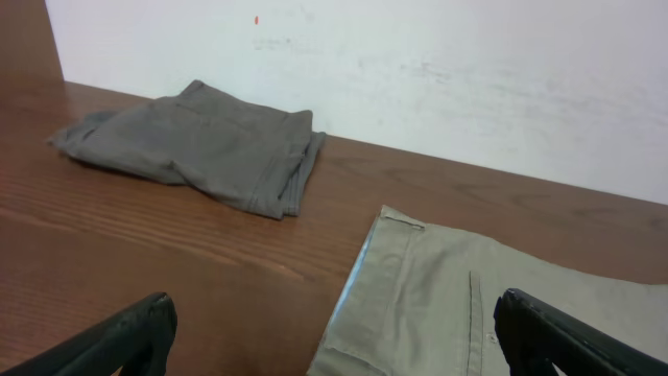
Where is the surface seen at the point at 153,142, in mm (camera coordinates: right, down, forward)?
(-223, -56, 410)

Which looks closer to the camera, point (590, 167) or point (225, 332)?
point (225, 332)

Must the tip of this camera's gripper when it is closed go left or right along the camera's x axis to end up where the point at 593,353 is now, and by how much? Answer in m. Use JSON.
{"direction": "right", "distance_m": 0.048}

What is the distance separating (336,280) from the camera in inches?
12.71

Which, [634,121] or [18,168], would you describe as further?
[634,121]

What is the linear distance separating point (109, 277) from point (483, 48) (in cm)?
54.5

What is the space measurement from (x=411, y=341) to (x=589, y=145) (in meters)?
0.499

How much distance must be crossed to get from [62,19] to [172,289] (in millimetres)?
545

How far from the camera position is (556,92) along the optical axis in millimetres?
524

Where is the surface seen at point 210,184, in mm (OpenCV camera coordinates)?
(-143, -5, 383)

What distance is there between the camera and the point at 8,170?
0.376 m

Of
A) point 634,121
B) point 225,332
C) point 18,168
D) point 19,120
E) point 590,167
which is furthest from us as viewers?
point 590,167

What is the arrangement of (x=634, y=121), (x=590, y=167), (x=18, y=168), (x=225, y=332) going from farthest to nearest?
1. (x=590, y=167)
2. (x=634, y=121)
3. (x=18, y=168)
4. (x=225, y=332)

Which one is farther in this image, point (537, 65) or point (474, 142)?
point (474, 142)

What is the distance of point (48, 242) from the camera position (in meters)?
0.300

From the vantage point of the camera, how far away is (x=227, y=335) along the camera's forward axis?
257 millimetres

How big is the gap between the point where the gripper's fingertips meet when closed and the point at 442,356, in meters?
0.222

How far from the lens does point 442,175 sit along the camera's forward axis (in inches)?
21.57

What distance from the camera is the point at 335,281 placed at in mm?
321

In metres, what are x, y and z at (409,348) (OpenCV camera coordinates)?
(0.059, 0.129, 0.274)

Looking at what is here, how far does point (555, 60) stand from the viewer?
50.1 centimetres

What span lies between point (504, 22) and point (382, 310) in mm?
439

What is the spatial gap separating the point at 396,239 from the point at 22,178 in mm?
421

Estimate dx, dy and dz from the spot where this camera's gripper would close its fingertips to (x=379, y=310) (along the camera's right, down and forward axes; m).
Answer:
(0.039, 0.074, 0.206)

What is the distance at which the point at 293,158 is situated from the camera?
44.2 cm

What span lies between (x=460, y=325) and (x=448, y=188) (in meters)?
0.255

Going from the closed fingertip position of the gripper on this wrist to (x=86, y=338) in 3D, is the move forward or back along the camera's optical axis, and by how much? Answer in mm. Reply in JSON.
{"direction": "back", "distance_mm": 28}
